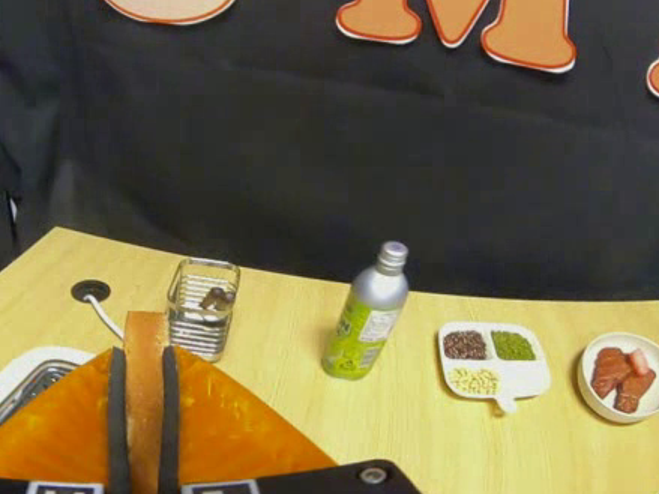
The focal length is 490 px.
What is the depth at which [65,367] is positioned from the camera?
29.4 cm

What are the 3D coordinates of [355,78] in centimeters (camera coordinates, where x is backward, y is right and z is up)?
(-67.5, 4.8, 26.9)

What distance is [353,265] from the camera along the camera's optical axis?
2.768ft

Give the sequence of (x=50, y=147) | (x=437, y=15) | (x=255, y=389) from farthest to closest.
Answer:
(x=50, y=147)
(x=437, y=15)
(x=255, y=389)

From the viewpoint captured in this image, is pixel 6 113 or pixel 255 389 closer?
pixel 255 389

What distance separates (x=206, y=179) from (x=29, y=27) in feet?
1.570

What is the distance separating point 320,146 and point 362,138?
67 mm

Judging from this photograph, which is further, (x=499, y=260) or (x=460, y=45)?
(x=499, y=260)

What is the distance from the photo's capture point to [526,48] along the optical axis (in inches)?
24.20

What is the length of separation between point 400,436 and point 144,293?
0.394 meters

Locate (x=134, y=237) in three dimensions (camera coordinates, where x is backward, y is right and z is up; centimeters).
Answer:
(-93.7, -38.9, 1.5)

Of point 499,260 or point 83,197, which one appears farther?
point 83,197

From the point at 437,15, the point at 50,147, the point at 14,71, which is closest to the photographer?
the point at 437,15

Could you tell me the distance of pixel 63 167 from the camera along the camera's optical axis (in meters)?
0.888

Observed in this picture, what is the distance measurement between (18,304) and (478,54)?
728 millimetres

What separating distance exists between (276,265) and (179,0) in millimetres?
536

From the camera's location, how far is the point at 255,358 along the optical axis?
57.9 centimetres

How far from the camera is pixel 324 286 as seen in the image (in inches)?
29.57

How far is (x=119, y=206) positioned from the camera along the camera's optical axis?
90.5 cm

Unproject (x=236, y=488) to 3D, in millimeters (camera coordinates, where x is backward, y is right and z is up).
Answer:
(-80, -12, -52)

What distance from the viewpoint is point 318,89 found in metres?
0.690

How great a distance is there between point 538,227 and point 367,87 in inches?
15.01

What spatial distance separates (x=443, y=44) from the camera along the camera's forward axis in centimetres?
62.6
